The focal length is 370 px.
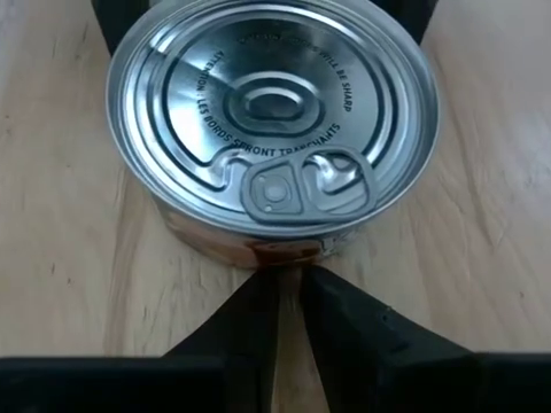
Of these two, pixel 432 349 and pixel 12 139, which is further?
pixel 12 139

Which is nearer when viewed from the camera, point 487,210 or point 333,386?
point 333,386

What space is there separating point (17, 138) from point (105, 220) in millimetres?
42

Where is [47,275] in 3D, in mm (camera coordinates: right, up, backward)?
(-56, -17, -88)

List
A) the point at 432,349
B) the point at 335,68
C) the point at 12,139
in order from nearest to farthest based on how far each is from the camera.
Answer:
the point at 432,349
the point at 335,68
the point at 12,139

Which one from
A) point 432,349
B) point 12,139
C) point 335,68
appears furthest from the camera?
point 12,139

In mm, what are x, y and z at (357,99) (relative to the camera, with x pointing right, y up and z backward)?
(17, 23, -81)

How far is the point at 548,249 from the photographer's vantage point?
0.102m

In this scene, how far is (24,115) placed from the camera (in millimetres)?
109

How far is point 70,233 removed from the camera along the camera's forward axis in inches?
3.64

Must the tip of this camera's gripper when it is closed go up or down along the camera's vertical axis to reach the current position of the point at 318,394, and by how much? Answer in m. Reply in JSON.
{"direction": "down", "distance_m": 0.023}

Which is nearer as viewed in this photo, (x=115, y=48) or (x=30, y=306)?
(x=30, y=306)

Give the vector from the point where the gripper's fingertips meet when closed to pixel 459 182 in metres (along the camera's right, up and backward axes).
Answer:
(0.050, 0.027, -0.001)

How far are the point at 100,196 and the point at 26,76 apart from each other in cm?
5.5

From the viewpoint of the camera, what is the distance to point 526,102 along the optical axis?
12.7cm

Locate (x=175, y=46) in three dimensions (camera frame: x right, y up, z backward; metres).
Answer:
(-0.022, 0.035, -0.081)

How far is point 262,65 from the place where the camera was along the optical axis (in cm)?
8.3

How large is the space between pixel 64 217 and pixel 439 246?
0.099m

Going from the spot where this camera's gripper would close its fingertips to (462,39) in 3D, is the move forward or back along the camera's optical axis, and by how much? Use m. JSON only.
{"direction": "forward", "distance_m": 0.027}

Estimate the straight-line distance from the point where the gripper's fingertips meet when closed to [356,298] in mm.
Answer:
33

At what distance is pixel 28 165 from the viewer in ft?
0.336

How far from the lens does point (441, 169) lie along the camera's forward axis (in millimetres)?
114

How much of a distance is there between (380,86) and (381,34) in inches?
0.53

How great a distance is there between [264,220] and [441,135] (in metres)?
0.076

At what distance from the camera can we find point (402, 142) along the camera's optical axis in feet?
0.254

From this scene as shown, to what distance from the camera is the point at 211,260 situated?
9.2 cm
